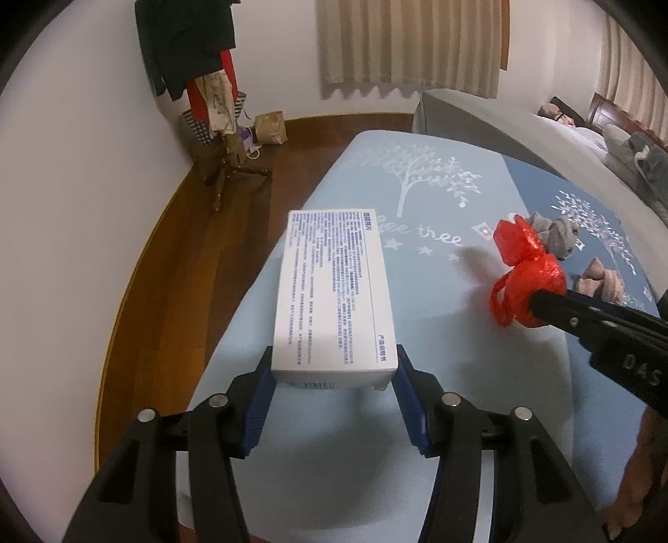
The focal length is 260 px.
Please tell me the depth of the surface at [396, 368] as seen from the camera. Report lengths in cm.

around 10.2 cm

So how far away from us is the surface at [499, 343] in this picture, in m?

around 0.159 m

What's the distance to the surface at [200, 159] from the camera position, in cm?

around 128.4 cm

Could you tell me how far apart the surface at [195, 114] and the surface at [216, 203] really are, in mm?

around 488 mm

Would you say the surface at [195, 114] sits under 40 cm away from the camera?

no

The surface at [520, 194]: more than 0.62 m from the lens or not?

no

